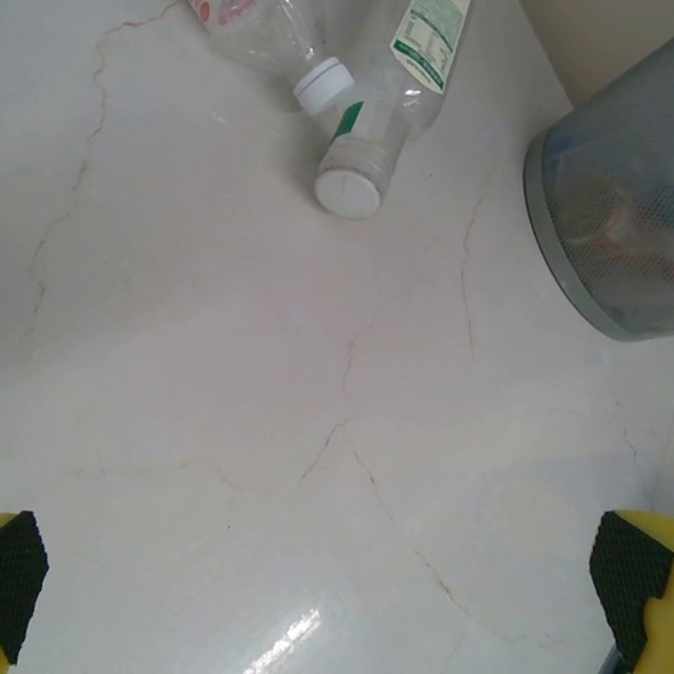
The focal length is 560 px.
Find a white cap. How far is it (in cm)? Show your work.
Position in the image: (327, 80)
Edge pixels: (301, 104), (344, 67)
Size in pixels = sqrt((344 - 301)^2 + (104 - 67)^2) = 57 px
Physical size: about 3.1 cm
Depth = focal length * physical size / size in pixels = 560 * 3.1 / 57 = 30.5 cm
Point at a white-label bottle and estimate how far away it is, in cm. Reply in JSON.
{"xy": [270, 30], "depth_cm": 30.2}
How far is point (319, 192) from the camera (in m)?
0.316
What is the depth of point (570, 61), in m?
0.582
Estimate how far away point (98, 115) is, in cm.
27.1
